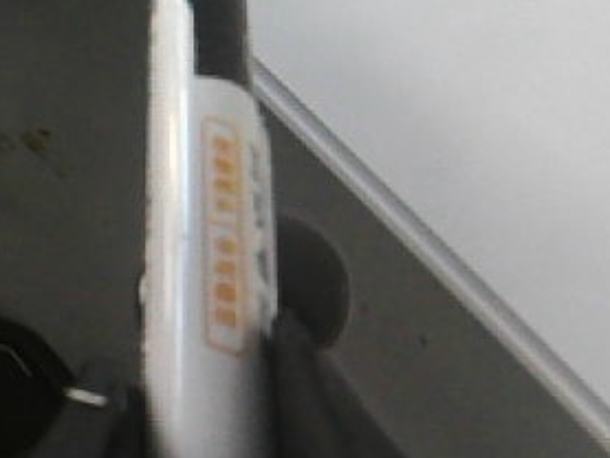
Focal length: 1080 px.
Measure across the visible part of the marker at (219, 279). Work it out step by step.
Real size ~ 1.5 cm
Edge pixels: (144, 282), (274, 278)
Size in pixels = sqrt((274 - 144)**2 + (282 - 278)**2) = 130 px
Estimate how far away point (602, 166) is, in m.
0.389
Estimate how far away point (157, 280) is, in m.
0.120
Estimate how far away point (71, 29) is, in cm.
125.2
